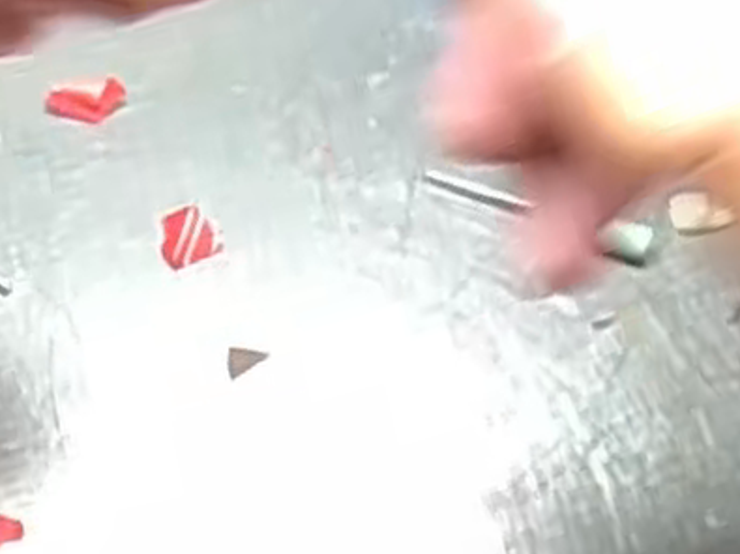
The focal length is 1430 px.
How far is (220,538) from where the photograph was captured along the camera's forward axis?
267mm

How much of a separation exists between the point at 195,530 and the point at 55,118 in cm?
10.3

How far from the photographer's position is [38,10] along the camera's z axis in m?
0.211

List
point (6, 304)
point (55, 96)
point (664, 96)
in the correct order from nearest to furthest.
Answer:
1. point (664, 96)
2. point (6, 304)
3. point (55, 96)

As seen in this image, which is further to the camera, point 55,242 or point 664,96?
point 55,242

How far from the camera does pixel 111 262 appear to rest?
0.973ft

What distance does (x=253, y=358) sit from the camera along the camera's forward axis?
287mm

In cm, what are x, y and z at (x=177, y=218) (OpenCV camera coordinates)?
(-4.1, -1.3, 30.3)

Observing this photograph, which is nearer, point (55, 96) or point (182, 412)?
point (182, 412)

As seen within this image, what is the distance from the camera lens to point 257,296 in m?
0.295

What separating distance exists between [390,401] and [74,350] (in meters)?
0.064

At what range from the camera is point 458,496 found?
0.903 ft

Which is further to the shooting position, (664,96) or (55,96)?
(55,96)

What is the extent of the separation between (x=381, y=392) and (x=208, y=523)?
4.3cm

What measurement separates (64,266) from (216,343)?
0.037 meters

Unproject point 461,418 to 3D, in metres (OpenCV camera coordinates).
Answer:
(0.017, 0.027, 0.281)

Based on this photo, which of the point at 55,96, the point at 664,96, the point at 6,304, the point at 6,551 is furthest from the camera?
the point at 55,96

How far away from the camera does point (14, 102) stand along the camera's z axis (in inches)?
12.43

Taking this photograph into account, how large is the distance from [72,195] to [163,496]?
0.240 ft

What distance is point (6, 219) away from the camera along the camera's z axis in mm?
300

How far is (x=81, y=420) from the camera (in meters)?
0.276

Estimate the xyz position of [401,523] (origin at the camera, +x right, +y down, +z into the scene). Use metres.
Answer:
(0.006, 0.046, 0.273)

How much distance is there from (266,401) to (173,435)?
2.0cm
